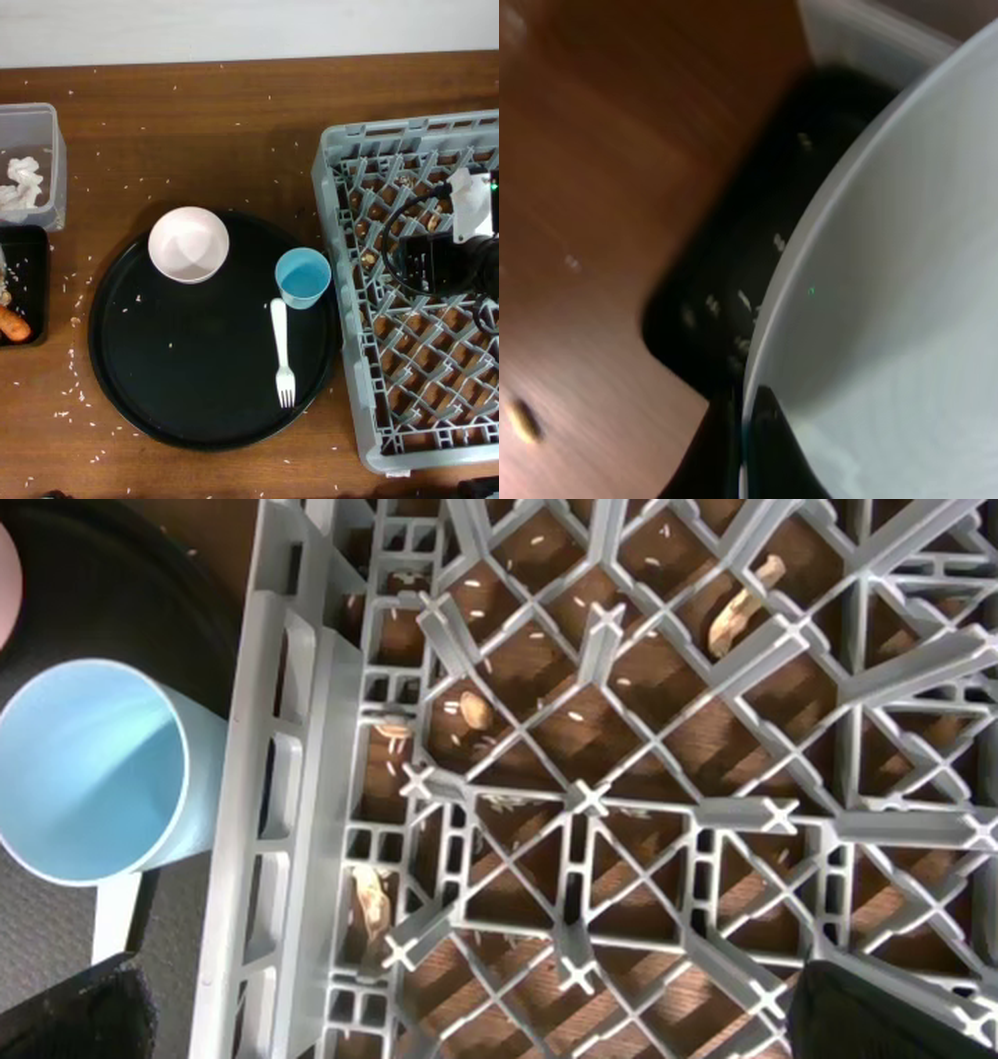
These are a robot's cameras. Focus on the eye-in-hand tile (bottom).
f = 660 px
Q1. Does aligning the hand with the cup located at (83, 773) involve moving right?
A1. Nope.

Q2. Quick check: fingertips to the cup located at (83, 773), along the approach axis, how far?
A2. 15.9 cm.

